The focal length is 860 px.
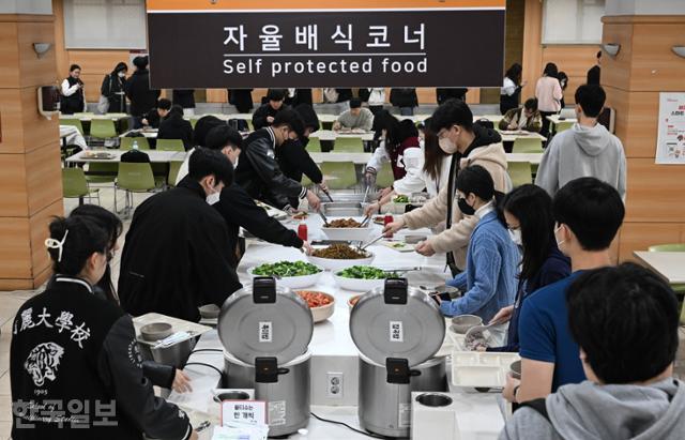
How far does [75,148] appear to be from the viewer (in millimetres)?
11156

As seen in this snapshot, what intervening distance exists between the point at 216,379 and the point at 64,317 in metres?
0.91

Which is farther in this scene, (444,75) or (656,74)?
(656,74)

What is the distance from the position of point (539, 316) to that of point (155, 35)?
6.84 feet

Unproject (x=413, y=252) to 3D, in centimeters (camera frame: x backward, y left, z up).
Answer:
(-499, -41, -19)

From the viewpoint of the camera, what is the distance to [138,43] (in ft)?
53.3

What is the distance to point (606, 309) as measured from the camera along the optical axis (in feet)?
5.02

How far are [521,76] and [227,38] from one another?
1310 cm

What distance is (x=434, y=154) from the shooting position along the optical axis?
526 centimetres

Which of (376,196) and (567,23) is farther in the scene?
(567,23)

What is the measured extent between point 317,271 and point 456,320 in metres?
1.10

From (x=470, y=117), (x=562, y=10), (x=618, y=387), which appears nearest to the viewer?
(x=618, y=387)

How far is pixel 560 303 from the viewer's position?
2168 mm

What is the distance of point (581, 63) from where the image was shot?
16.4m

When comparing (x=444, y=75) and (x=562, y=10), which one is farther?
(x=562, y=10)

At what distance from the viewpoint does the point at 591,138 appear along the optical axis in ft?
16.6

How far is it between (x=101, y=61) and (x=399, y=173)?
36.8ft

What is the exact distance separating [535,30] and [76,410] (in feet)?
49.6

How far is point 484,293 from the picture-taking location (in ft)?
11.3

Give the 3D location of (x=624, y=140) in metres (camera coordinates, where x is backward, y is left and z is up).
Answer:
(-6.70, -2.20, 0.62)

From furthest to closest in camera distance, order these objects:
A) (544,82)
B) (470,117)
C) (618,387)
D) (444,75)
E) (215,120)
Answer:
1. (544,82)
2. (215,120)
3. (470,117)
4. (444,75)
5. (618,387)

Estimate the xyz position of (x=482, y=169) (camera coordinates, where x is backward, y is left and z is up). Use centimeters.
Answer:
(-369, -60, 22)

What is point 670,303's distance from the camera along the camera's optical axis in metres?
1.56
